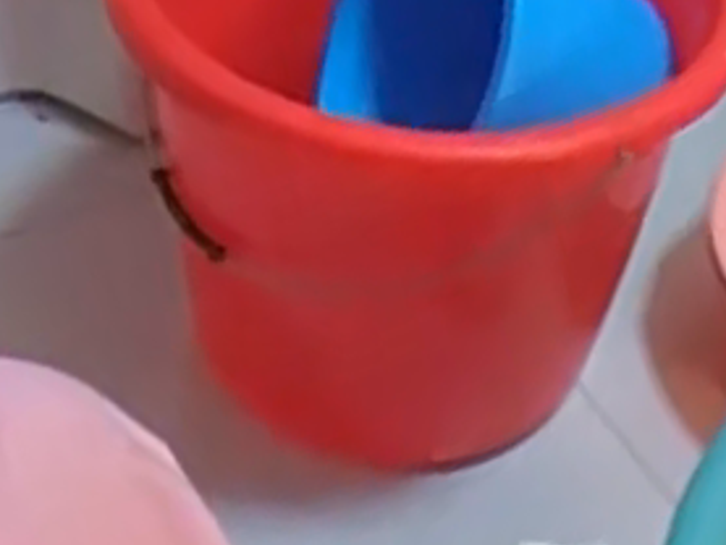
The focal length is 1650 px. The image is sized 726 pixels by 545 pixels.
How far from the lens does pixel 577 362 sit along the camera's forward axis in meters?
1.046

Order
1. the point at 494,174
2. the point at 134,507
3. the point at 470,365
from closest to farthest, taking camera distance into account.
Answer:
the point at 134,507
the point at 494,174
the point at 470,365

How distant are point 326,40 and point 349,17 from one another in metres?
0.022

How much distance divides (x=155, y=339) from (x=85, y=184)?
0.208 meters

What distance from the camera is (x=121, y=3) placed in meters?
0.782

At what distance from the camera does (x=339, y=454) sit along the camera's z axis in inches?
38.11

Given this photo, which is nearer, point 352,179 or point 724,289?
point 352,179

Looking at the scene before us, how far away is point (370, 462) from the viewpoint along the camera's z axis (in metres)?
0.969

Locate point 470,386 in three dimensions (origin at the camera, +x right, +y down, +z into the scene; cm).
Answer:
(6.3, 6.6, 96.2)

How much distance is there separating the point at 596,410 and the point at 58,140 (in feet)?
1.428

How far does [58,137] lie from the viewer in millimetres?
1193

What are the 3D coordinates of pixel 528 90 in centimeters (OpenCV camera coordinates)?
(8.8, -9.7, 87.2)

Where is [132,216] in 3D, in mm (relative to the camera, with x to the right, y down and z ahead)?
(-160, -39, 1142)

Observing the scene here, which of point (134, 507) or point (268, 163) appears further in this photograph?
point (268, 163)

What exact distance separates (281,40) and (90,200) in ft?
0.657

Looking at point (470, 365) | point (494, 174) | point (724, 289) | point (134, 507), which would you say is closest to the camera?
point (134, 507)

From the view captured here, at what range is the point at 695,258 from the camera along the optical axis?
44.25 inches

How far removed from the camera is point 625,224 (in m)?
0.985

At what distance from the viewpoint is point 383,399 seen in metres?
0.917

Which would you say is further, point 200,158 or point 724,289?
point 724,289

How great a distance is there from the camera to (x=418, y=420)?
939 mm

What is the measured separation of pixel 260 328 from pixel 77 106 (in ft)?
1.078

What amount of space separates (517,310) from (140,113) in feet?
1.105
